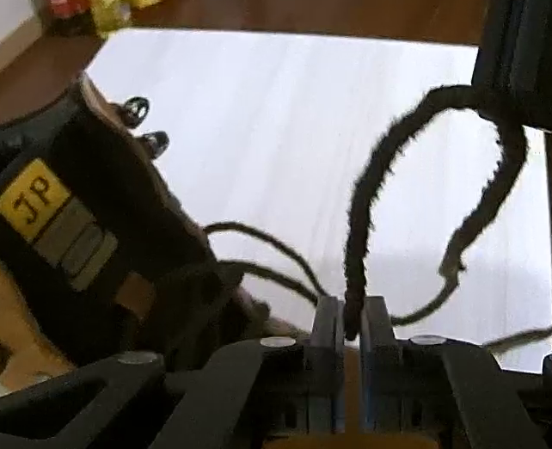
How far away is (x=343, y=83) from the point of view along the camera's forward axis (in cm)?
50.6

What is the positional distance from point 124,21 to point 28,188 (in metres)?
1.654

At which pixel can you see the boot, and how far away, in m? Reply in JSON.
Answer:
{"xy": [62, 242], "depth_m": 0.222}

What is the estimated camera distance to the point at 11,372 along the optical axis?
204mm

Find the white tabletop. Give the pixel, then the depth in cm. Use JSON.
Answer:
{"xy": [277, 105], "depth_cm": 49.8}

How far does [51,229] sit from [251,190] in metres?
0.231

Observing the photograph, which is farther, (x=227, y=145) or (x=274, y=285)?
(x=227, y=145)

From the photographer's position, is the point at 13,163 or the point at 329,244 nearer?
the point at 13,163

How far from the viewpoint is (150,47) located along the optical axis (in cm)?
57.8

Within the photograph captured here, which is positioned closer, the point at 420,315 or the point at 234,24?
the point at 420,315

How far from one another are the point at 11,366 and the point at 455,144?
0.344m

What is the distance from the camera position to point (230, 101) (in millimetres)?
509

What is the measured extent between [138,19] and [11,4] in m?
0.380

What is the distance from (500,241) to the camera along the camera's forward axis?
0.386 meters

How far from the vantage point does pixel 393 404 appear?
0.100m

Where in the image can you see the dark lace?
(358, 225)

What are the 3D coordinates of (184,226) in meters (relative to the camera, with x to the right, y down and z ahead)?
(-0.036, 0.001, 0.254)

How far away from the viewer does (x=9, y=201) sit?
21.1cm

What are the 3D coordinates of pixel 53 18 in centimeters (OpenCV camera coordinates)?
(-68.3, -60.1, 178.8)

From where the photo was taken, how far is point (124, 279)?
0.237 meters
